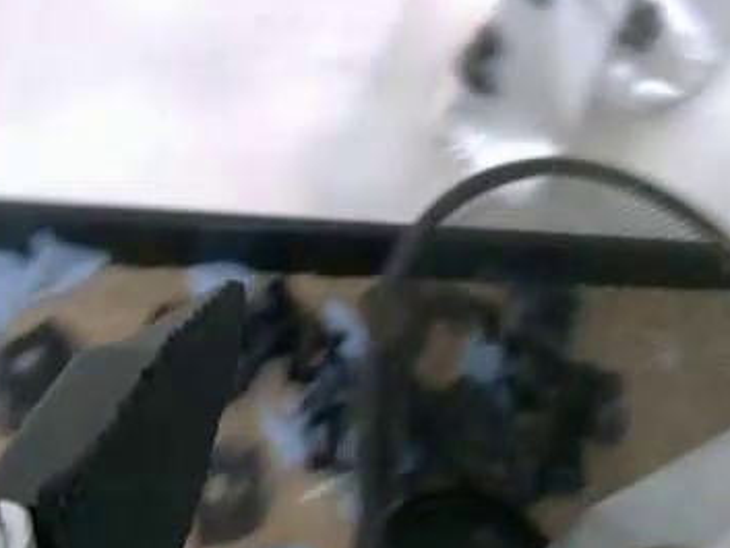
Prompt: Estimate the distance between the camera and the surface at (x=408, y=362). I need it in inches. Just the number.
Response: 22.8

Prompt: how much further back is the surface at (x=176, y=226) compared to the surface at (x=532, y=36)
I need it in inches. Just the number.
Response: 6.6

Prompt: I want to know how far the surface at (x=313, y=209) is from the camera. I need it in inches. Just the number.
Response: 21.8

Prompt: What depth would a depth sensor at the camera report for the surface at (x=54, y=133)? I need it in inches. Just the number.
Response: 19.2

